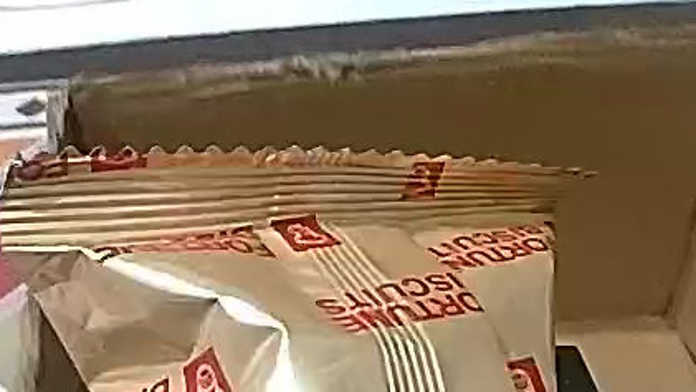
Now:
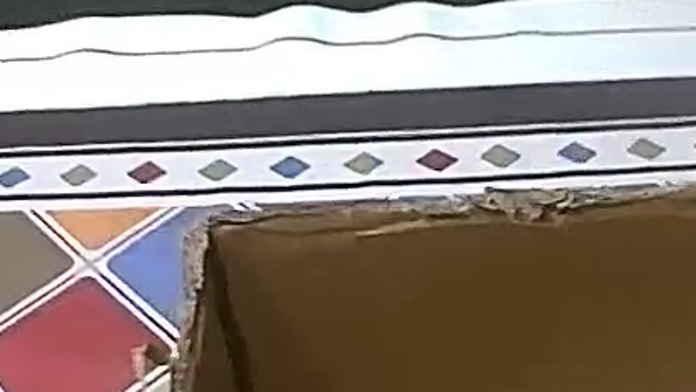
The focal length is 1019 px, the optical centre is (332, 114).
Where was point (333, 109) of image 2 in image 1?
[200, 46]
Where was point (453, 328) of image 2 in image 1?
hidden
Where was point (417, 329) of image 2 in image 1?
hidden
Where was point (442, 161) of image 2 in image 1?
hidden
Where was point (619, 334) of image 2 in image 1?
hidden
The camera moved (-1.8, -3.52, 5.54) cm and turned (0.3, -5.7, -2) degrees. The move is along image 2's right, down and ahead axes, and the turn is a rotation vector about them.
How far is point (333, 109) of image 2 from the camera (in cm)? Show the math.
Match in image 1: (200, 46)
Lens distortion: small
Corrected for the turn = (200, 46) rotated by (-0.3, 5.7, 2) degrees = (304, 49)
Disparity in y = 49 − 109 = -60 px
Pixels from centre = 49 − 114 = -65 px
Depth = (focal length × move down − pixels from centre × move ahead) / disparity = (1019 × (-3.52) − (-65) × 5.54) / (-60) = (-3586.88 − (-360.1)) / (-60) = -3226.78 / (-60) = 53.8 cm
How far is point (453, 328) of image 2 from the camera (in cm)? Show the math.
Match in image 1: hidden, so can't triangulate
Depth by eye ≈ 27.9 cm
